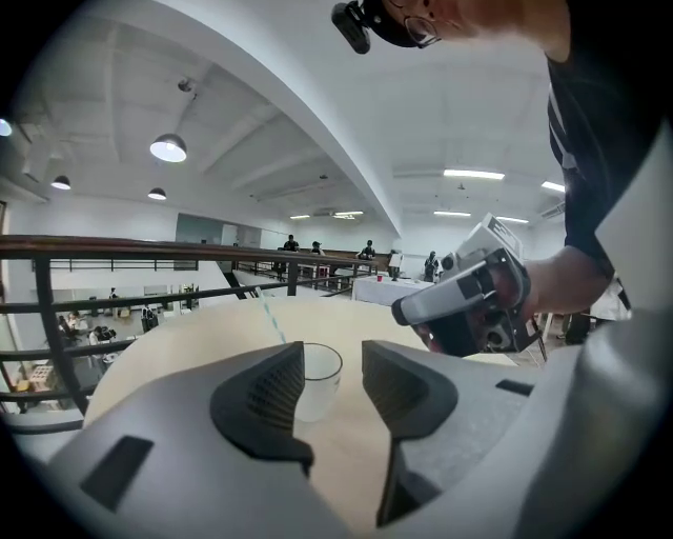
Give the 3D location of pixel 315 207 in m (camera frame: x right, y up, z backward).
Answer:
(-0.832, 2.501, -6.680)

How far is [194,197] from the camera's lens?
428.1 cm

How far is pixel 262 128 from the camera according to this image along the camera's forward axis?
269.3 cm

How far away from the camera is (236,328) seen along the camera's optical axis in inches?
15.29

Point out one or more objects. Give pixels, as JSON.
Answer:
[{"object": "cup", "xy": [317, 378]}]

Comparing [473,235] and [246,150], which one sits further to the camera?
[246,150]

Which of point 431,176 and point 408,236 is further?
point 408,236

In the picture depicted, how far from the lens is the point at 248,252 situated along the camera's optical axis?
803mm

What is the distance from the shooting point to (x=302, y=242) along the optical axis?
735.7 centimetres

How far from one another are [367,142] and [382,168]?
106.0 centimetres

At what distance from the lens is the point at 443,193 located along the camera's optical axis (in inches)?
174.25

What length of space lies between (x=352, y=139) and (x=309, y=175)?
11.498ft

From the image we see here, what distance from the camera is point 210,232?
5.395 m

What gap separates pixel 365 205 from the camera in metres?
6.160

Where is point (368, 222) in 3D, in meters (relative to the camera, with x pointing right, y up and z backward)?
(1.408, 1.787, -6.469)

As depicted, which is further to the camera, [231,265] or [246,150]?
[231,265]

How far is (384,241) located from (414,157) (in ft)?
11.589

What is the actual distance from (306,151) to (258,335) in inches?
177.02
